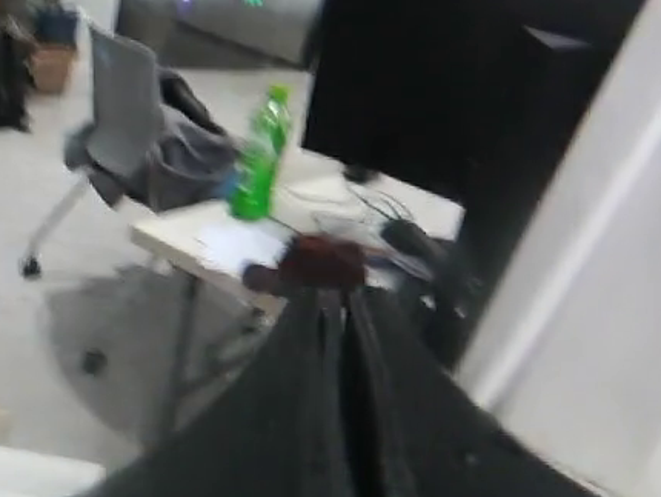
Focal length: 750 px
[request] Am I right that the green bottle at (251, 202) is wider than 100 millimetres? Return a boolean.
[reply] False
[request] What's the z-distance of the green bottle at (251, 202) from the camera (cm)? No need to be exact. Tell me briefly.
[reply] The depth of the green bottle at (251, 202) is 120 centimetres.
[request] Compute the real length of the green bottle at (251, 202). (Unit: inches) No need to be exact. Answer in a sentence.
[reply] The longest visible dimension of the green bottle at (251, 202) is 9 inches.
